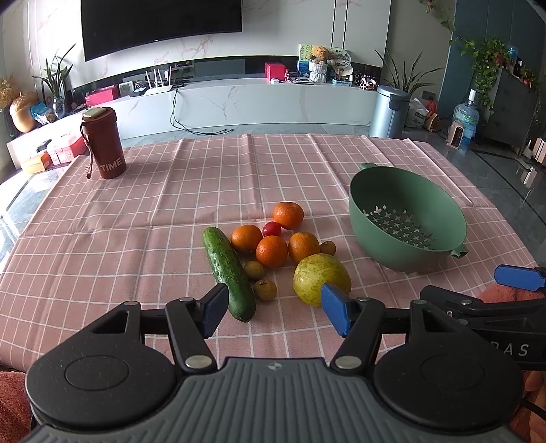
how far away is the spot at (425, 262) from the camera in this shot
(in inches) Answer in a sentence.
Along the camera's viewing axis, the spot at (425, 262) is 11.3in out.
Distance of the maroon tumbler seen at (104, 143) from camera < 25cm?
nope
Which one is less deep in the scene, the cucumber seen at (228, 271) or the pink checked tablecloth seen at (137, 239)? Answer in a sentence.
For the cucumber seen at (228, 271) versus the pink checked tablecloth seen at (137, 239), closer to the camera is the cucumber.
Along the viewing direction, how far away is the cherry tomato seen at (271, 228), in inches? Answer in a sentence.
Measured from the camera, the cherry tomato seen at (271, 228) is 14.5in away.
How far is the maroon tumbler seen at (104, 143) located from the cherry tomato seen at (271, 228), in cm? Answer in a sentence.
Going straight from the maroon tumbler seen at (104, 143) to the cherry tomato seen at (271, 228) covers 41.1cm.
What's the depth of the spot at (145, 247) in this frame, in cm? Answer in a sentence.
The range from the camera to the spot at (145, 247) is 35.7cm.
